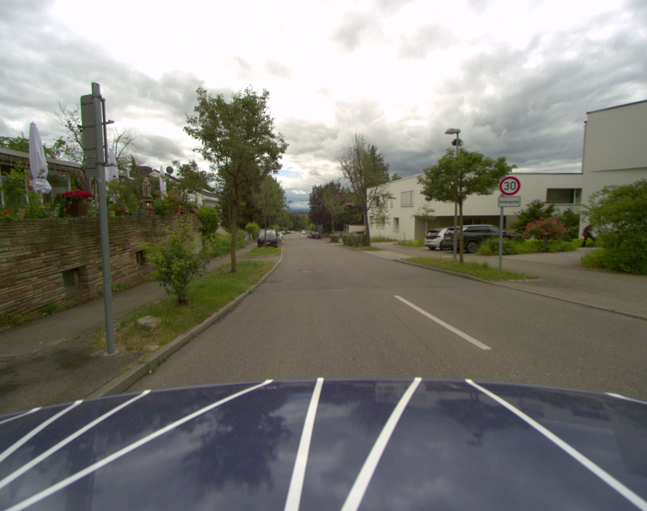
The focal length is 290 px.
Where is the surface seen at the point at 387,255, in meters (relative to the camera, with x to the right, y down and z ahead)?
(4.07, -0.04, 18.62)

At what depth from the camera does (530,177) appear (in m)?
31.6

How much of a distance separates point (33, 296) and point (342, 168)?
64.8 feet

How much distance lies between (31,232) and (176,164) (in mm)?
4602

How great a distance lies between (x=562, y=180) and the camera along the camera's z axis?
32.1 meters

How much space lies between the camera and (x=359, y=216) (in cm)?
6013

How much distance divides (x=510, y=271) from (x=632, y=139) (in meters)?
16.6

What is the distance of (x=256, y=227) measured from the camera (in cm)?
4309

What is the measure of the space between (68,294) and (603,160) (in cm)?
2851

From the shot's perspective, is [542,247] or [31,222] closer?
[31,222]

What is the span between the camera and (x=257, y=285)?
862 centimetres

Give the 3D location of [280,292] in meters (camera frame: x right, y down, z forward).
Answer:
(-1.19, 1.00, 8.07)

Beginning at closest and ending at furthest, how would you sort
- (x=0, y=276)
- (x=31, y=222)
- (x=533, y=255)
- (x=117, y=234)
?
(x=0, y=276)
(x=31, y=222)
(x=117, y=234)
(x=533, y=255)

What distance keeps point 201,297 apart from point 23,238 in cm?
328

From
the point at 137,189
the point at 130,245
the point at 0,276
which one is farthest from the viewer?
the point at 137,189

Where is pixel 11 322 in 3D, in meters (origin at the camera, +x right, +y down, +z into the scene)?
(-5.35, 1.14, 5.00)

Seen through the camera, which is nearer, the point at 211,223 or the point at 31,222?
the point at 31,222

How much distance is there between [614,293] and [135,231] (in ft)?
43.3

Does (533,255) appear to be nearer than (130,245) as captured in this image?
No

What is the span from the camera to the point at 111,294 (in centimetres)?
764

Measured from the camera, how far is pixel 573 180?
32.3 metres

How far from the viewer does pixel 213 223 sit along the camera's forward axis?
17.7m

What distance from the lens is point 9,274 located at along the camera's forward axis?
4956 millimetres
